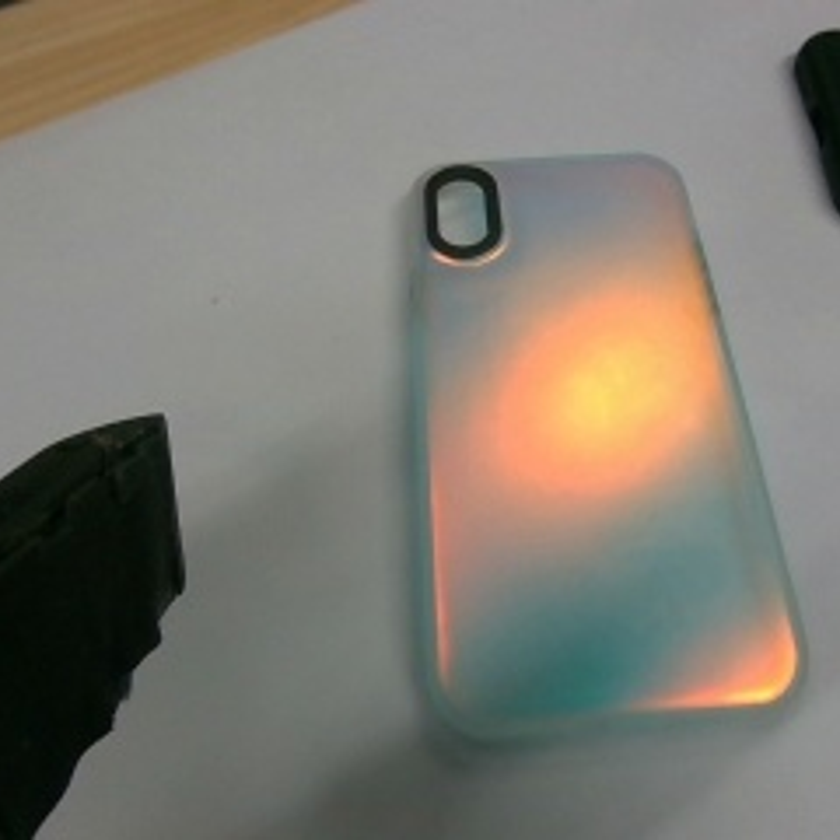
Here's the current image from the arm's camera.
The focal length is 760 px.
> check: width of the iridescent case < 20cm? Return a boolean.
true
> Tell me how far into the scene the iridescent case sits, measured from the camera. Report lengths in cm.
16.0cm
